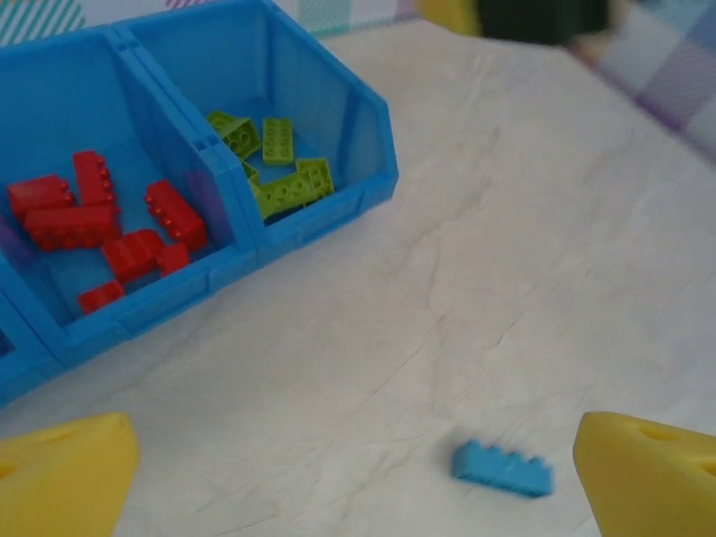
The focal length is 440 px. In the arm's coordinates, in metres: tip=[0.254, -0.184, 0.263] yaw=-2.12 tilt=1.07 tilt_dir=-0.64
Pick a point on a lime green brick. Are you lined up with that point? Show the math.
Lime green brick: at (276, 129)
Spot straight below the gripper: (296, 530)
Error right in the image ~ -0.047 m
Error up in the image ~ 0.376 m
Image right, in the arm's axes = (cos(yaw), sin(yaw)) = (cos(-2.12), sin(-2.12)) = (-0.522, -0.853)
Image up, in the arm's axes = (-sin(yaw), cos(yaw)) = (0.853, -0.522)
Move = error right * image right + error up * image up = -0.047 * (-0.522, -0.853) + 0.376 * (0.853, -0.522) = (0.345, -0.156) m
New position = tip + move = (0.254, -0.184) + (0.345, -0.156) = (0.599, -0.340) m
Length of the move = sqrt(0.345**2 + (-0.156)**2) = 0.379 m
Lined up (within 0.02 m)? 0.379 >= 0.02, so no
